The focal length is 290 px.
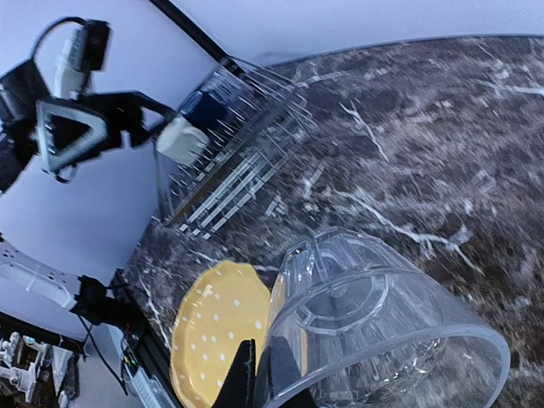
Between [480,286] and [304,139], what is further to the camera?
[304,139]

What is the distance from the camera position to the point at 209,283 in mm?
385

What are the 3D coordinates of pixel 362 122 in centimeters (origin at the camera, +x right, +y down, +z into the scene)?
(15.5, -12.9, 43.1)

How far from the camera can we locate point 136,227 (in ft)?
2.620

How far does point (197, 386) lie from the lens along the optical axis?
12.33 inches

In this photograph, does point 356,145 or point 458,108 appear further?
point 356,145

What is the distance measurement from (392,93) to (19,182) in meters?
0.856

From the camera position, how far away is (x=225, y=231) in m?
0.521

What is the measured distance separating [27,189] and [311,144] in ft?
2.302

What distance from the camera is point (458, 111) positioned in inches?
12.68

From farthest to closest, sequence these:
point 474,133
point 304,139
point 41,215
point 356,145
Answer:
point 41,215, point 304,139, point 356,145, point 474,133

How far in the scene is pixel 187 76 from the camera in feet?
2.664

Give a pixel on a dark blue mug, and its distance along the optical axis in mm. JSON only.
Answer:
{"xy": [204, 106], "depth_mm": 654}

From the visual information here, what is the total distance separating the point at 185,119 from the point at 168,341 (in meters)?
0.488

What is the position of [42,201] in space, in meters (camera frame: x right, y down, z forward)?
(-0.583, -0.010, 0.612)

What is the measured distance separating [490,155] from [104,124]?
0.394 m

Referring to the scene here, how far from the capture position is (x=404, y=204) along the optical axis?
1.060 ft

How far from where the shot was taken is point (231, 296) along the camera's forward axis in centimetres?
34.9
